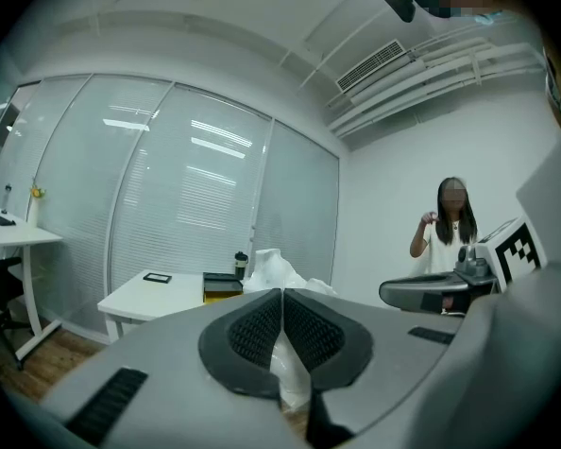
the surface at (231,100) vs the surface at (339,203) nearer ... the surface at (231,100)
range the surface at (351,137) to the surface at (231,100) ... 1.90 meters
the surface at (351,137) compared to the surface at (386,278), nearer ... the surface at (386,278)
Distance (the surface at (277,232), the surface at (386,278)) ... 1.19 meters
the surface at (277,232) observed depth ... 1.29 meters
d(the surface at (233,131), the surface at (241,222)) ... 0.82 meters
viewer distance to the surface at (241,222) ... 1.12 meters
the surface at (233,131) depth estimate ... 1.10 meters
